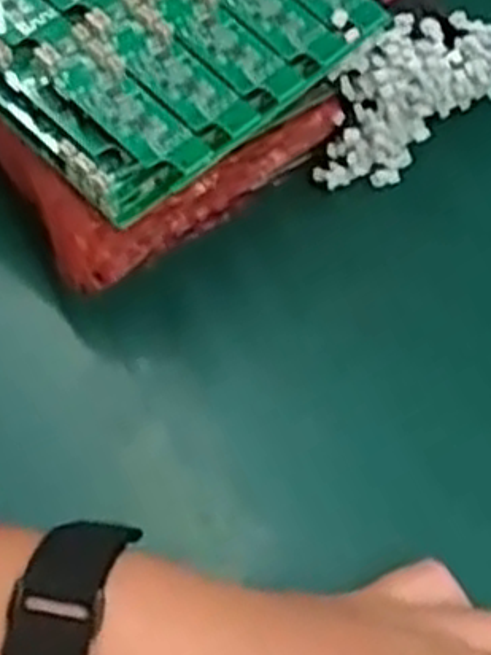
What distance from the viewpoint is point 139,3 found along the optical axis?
395 millimetres

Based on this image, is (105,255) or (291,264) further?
(291,264)

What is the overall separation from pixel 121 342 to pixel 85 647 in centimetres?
17.0

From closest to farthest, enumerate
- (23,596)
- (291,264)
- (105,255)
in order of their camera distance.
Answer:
1. (23,596)
2. (105,255)
3. (291,264)

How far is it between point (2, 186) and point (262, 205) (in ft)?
0.372

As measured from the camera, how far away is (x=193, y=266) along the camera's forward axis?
45.3 cm

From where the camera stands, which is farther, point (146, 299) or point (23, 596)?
point (146, 299)

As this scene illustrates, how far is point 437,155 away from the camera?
0.482 m

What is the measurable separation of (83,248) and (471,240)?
0.173 metres

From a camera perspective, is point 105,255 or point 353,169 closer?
point 105,255

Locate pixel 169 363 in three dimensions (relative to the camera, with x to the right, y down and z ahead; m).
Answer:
(-0.031, 0.015, 0.440)

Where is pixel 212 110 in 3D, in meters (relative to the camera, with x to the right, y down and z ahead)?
(-0.012, -0.078, 0.386)

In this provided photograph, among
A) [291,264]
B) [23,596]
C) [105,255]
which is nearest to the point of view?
[23,596]

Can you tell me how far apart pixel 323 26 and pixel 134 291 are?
13.1 cm

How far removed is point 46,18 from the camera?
392mm

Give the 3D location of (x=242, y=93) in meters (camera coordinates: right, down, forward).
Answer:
(-0.001, -0.085, 0.391)

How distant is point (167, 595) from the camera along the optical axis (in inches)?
12.35

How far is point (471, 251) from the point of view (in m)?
0.468

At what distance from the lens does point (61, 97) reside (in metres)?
0.383

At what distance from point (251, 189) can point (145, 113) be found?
8.9 centimetres

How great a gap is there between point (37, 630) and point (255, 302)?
0.626ft

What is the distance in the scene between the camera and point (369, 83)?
43.2 centimetres

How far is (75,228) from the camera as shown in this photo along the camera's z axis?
0.399 metres
